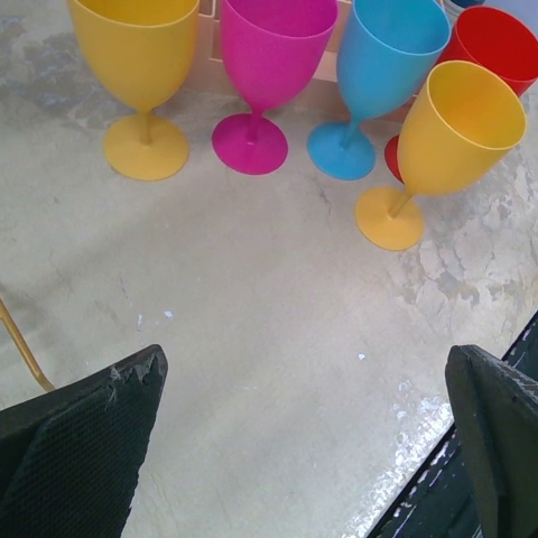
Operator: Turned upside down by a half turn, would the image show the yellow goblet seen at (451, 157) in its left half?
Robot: yes
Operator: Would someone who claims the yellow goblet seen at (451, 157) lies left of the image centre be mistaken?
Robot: yes
